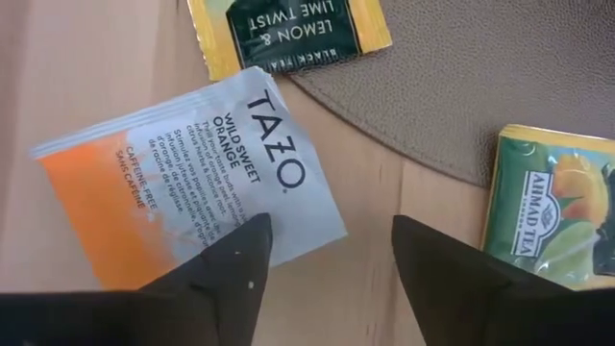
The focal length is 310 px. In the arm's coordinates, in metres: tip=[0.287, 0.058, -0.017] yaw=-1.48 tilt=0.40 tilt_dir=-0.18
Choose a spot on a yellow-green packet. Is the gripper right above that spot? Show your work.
Yellow-green packet: at (553, 208)
Spot straight below the gripper: (334, 227)
Offset right in the image: about 0.080 m
Offset up in the image: about 0.006 m
Image right, in the arm's axes = (cos(yaw), sin(yaw)) = (cos(-1.48), sin(-1.48)) = (0.091, -0.996)
Image up, in the arm's axes = (-sin(yaw), cos(yaw)) = (0.996, 0.091)
Move = offset right * image right + offset up * image up = 0.080 * (0.091, -0.996) + 0.006 * (0.996, 0.091) = (0.013, -0.079) m
New position = tip + move = (0.287, 0.058) + (0.013, -0.079) = (0.300, -0.021) m
Length of the move = sqrt(0.013^2 + (-0.079)^2) = 0.080 m
Lined up (within 0.02 m)? 0.080 >= 0.02, so no
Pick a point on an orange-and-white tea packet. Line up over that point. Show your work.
Orange-and-white tea packet: at (192, 183)
Spot straight below the gripper: (334, 227)
Offset right in the image: about -0.048 m
Offset up in the image: about 0.015 m
Image right, in the arm's axes = (cos(yaw), sin(yaw)) = (cos(-1.48), sin(-1.48)) = (0.091, -0.996)
Image up, in the arm's axes = (-sin(yaw), cos(yaw)) = (0.996, 0.091)
Move = offset right * image right + offset up * image up = -0.048 * (0.091, -0.996) + 0.015 * (0.996, 0.091) = (0.011, 0.049) m
New position = tip + move = (0.287, 0.058) + (0.011, 0.049) = (0.298, 0.107) m
Length of the move = sqrt(0.011^2 + 0.049^2) = 0.050 m
Lined up already (within 0.02 m)? 0.050 >= 0.02, so no
